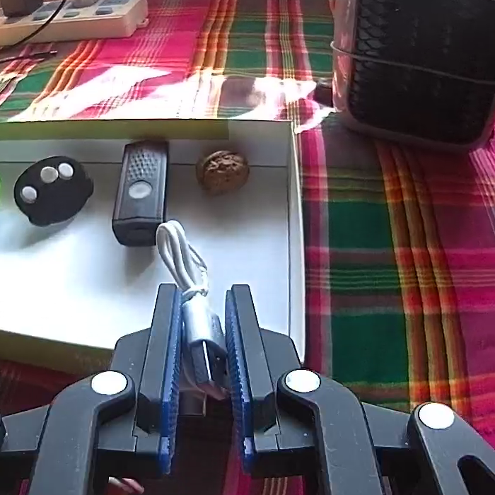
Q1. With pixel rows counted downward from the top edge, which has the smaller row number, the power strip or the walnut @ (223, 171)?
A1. The power strip

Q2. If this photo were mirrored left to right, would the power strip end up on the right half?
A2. Yes

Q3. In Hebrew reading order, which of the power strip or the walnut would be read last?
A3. The power strip

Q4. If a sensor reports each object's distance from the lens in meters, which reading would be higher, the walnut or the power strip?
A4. The power strip

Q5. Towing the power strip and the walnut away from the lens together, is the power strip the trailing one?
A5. No

